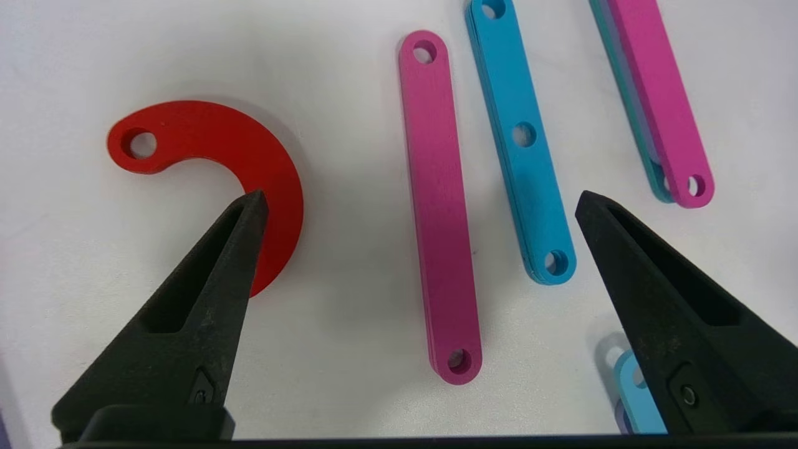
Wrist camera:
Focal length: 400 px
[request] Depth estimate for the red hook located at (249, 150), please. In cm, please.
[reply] Its depth is about 13.5 cm.
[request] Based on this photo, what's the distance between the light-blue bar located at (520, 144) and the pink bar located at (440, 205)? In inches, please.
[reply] My estimate is 1.8 in.
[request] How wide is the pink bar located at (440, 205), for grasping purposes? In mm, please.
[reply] About 20 mm.
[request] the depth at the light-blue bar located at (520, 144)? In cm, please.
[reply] Maybe 16.4 cm.
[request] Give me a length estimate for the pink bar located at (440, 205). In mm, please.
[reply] I make the pink bar located at (440, 205) about 133 mm.
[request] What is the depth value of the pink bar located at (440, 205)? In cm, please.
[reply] The depth is 14.9 cm.
